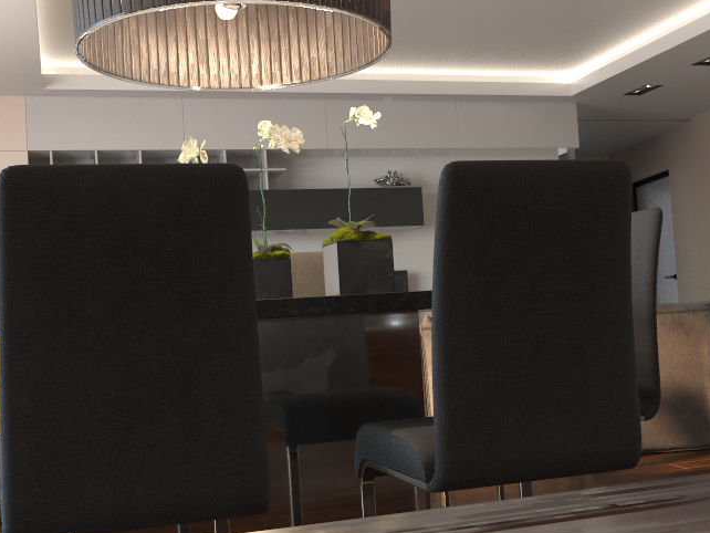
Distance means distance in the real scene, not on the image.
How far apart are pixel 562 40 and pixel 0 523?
6.42 meters

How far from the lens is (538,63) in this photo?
785 centimetres

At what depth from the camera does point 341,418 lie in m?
2.48

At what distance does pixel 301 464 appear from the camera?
2.44m

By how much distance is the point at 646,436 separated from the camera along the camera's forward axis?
441 centimetres

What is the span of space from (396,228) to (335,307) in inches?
241

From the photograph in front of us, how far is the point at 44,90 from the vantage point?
23.2 ft

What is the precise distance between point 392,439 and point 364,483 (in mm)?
277

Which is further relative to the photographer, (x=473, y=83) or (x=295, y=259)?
(x=473, y=83)

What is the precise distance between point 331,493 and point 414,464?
0.76m

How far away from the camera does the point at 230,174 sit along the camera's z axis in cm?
152

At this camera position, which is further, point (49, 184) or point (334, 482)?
point (334, 482)

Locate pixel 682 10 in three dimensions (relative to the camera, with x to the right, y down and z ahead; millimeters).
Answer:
(2249, -1753, 6644)

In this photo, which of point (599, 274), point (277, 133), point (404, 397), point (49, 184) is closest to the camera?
point (49, 184)

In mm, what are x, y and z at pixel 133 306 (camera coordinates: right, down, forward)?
(-340, 62, 1501)

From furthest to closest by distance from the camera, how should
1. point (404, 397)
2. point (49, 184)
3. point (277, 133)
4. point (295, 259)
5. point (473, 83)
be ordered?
point (473, 83), point (295, 259), point (404, 397), point (277, 133), point (49, 184)

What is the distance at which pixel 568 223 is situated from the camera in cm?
170

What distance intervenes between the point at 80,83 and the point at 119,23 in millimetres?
5115

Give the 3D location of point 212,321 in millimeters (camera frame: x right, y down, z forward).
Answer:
(-224, 87, 1541)

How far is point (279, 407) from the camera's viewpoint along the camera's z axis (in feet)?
8.00

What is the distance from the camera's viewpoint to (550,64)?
26.0 ft

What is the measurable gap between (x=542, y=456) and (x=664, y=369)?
9.64 ft

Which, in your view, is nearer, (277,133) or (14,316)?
(14,316)
